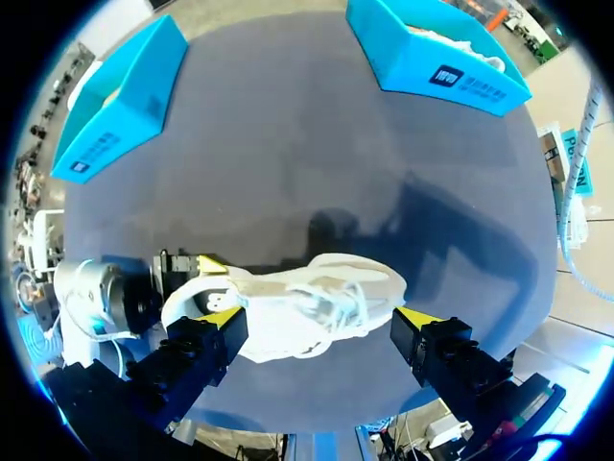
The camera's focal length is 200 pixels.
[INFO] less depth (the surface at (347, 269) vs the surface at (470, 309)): The surface at (347, 269).
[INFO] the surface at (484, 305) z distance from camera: 29.0 cm.
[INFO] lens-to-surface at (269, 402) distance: 26.9 cm.
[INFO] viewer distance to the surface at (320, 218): 27.1 cm.
